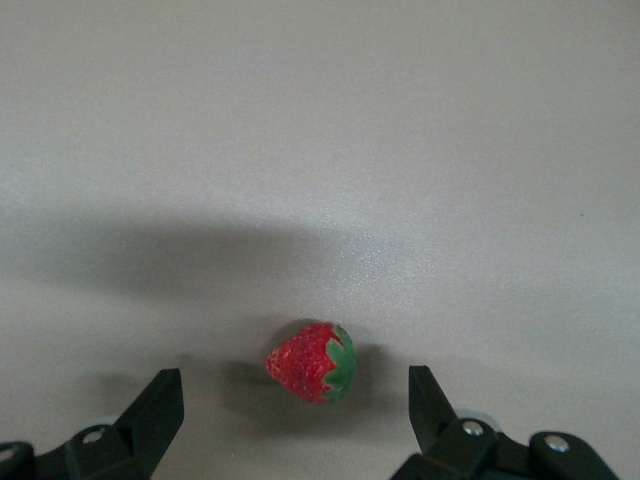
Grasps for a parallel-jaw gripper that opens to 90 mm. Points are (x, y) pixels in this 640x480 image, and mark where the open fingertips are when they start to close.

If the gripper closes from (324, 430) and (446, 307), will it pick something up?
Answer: No

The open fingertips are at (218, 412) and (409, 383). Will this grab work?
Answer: No

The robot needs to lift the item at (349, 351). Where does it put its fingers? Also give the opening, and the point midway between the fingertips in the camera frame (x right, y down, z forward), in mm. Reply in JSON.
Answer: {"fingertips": [[247, 389], [372, 332]], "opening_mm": 60, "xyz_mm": [-5, 52, 170]}

